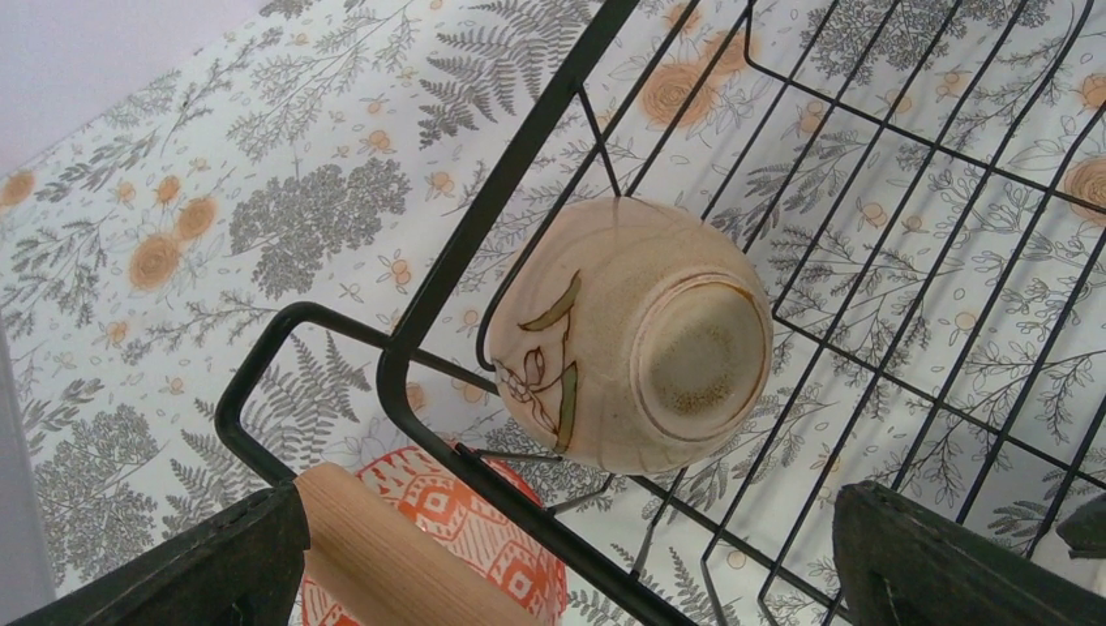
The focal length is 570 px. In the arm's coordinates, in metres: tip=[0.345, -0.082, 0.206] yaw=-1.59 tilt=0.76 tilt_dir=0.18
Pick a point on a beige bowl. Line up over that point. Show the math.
Beige bowl: pixel (633, 347)
Spot straight below the gripper: (641, 498)
Gap right in the image ≈ 0.007 m
Gap up in the image ≈ 0.050 m
Image right, in the arm's axes = (cos(yaw), sin(yaw)) = (cos(-1.59), sin(-1.59)) = (-0.019, -1.000)
Image up, in the arm's axes = (-sin(yaw), cos(yaw)) = (1.000, -0.019)
Move = gap right × image right + gap up × image up = 0.007 × (-0.019, -1.000) + 0.050 × (1.000, -0.019) = (0.050, -0.008) m
New position = tip + move = (0.345, -0.082) + (0.050, -0.008) = (0.395, -0.090) m
Length of the move = √(0.050² + (-0.008)²) = 0.051 m
Lined up to begin with (within 0.02 m)? 0.051 ≥ 0.02, so no
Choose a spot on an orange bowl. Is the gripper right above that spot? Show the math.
Orange bowl: pixel (450, 515)
Spot straight below the gripper: (641, 498)
Gap right in the image ≈ -0.095 m
Gap up in the image ≈ -0.008 m
Image right, in the arm's axes = (cos(yaw), sin(yaw)) = (cos(-1.59), sin(-1.59)) = (-0.019, -1.000)
Image up, in the arm's axes = (-sin(yaw), cos(yaw)) = (1.000, -0.019)
Move = gap right × image right + gap up × image up = -0.095 × (-0.019, -1.000) + (-0.008) × (1.000, -0.019) = (-0.006, 0.095) m
New position = tip + move = (0.345, -0.082) + (-0.006, 0.095) = (0.339, 0.013) m
Length of the move = √((-0.006)² + 0.095²) = 0.095 m
Lined up (within 0.02 m)? 0.095 ≥ 0.02, so no
